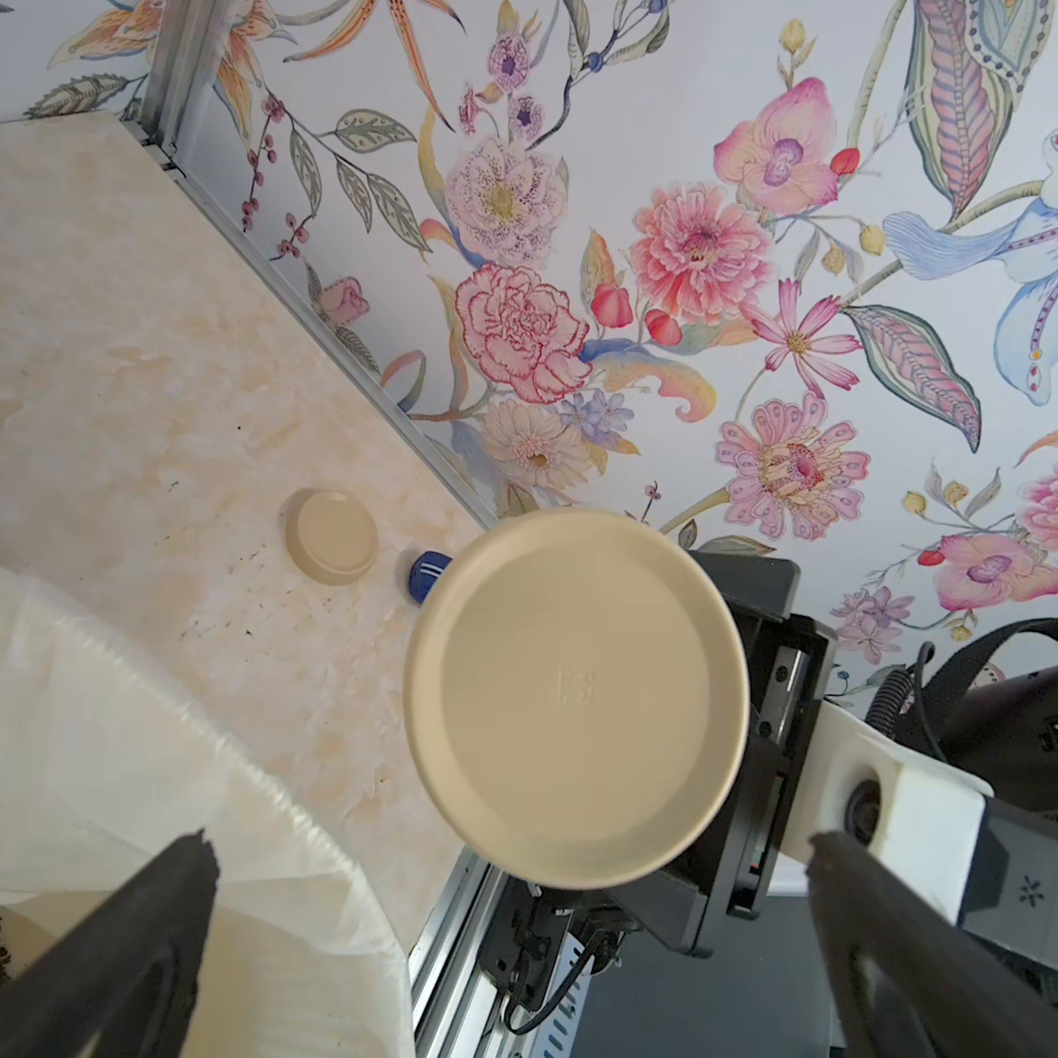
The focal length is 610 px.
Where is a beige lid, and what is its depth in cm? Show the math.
Location: (575, 674)
Opposite edges: (404, 699), (747, 699)
Span in pixels = 747 - 404 = 343 px
Physical span: about 7.6 cm
Distance from the camera = focal length * physical span / span in pixels = 610 * 7.6 / 343 = 13.5 cm
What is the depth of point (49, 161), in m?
0.544
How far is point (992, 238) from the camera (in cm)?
44.6
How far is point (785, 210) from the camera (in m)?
0.489
